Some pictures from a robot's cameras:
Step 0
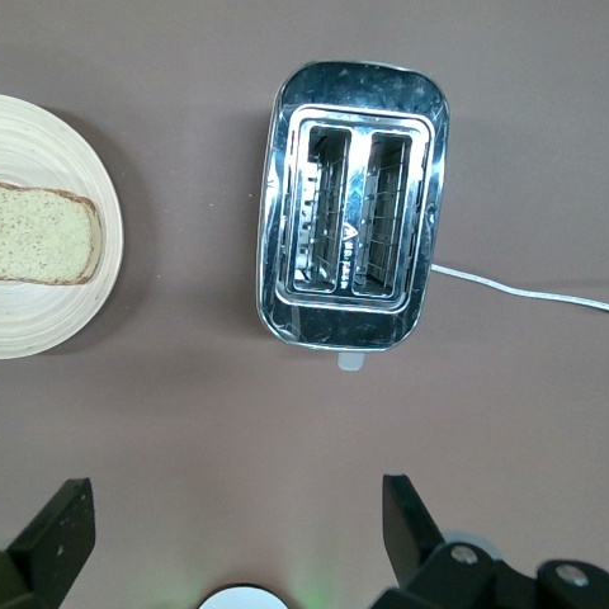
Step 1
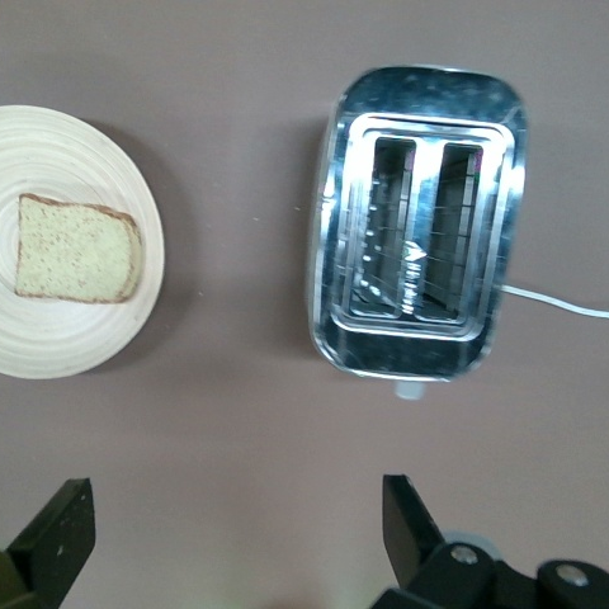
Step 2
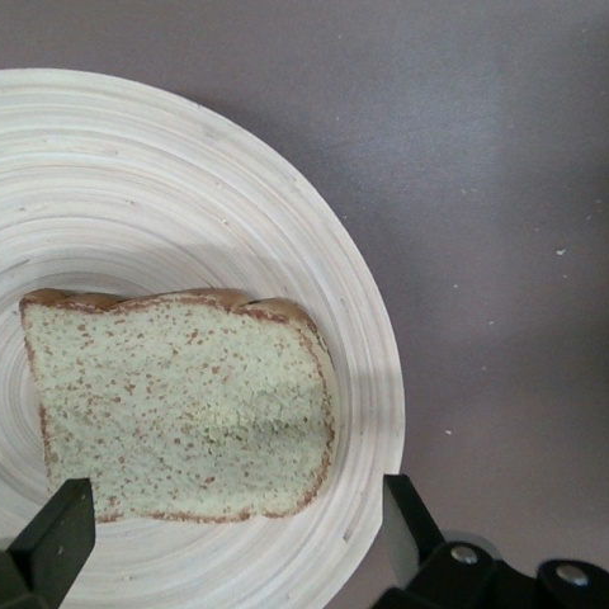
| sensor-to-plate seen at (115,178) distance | 212 mm. |
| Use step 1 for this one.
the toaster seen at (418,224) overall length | 244 mm. |
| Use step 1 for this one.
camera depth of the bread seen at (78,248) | 547 mm. |
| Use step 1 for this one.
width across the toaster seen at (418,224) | 158 mm. |
